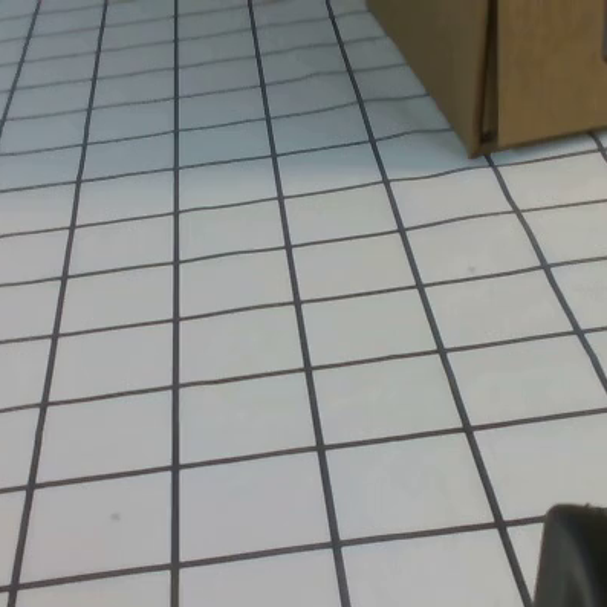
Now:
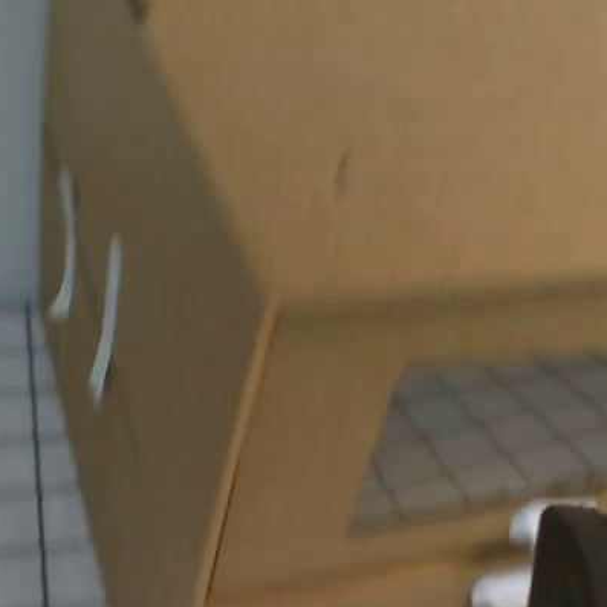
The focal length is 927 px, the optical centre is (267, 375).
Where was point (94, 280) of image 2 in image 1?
out of view
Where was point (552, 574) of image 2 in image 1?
on the gripper
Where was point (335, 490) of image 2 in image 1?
out of view
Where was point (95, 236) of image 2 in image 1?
out of view
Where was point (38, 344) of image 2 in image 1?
out of view
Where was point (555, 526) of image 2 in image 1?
on the gripper
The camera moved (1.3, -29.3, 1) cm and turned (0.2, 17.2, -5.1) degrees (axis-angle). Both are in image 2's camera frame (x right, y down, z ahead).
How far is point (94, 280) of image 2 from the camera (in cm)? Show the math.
Match in image 1: out of view, so can't triangulate
Estimated depth ≈ 47.1 cm
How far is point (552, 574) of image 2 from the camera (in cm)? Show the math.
Match in image 1: it moves with the camera, so can't triangulate
Estimated depth ≈ 11.0 cm
